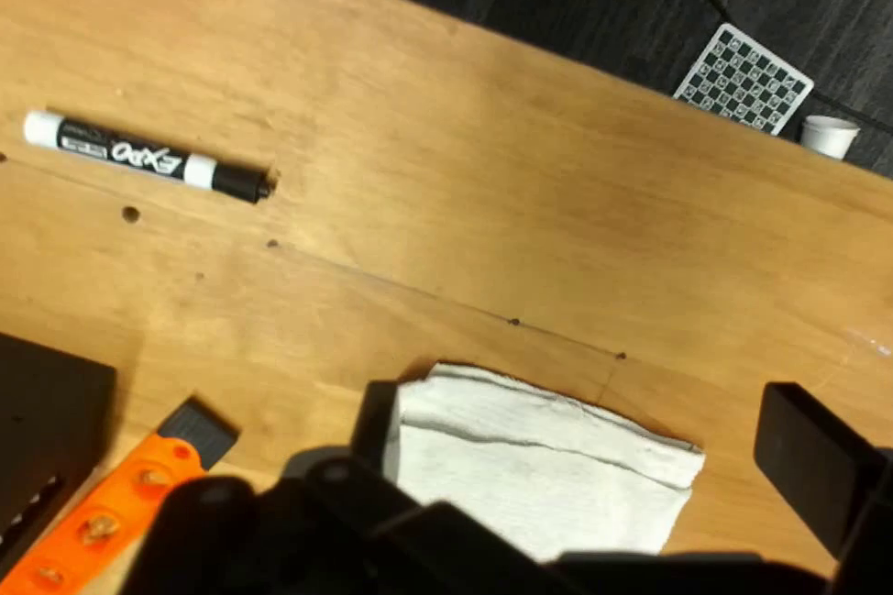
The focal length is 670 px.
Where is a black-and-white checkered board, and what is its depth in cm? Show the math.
Position in the image: (744, 79)
Endpoints: (698, 57), (789, 120)
Apparent size = √((789 - 698)² + (120 - 57)²) = 111 px
Real size ≈ 21.9 cm
Depth = focal length × real size / apparent size = 670 × 21.9 / 111 = 132.2 cm
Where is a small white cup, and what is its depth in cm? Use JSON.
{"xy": [829, 137], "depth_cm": 125.4}
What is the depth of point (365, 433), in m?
0.131
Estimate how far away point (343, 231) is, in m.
0.376
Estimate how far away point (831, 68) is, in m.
1.264
